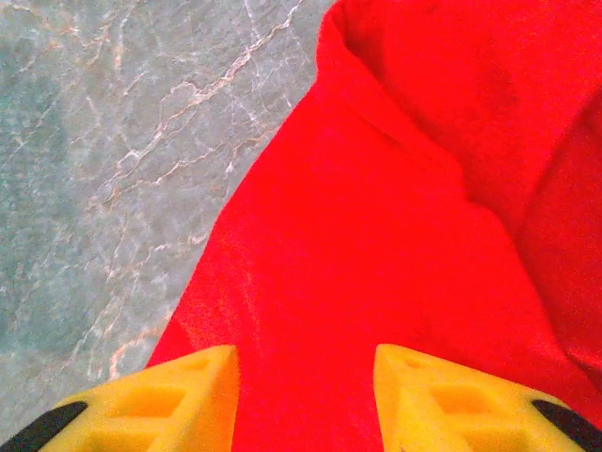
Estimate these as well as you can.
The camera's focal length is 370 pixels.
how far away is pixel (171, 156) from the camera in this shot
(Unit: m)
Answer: It's about 0.198 metres away.
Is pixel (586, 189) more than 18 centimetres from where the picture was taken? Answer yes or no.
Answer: no
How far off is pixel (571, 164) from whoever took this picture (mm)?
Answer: The depth is 107 millimetres.
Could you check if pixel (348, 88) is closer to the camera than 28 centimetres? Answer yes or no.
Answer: yes
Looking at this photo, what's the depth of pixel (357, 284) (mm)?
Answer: Roughly 145 millimetres from the viewpoint.
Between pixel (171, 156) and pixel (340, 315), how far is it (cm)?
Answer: My estimate is 12.3 centimetres.
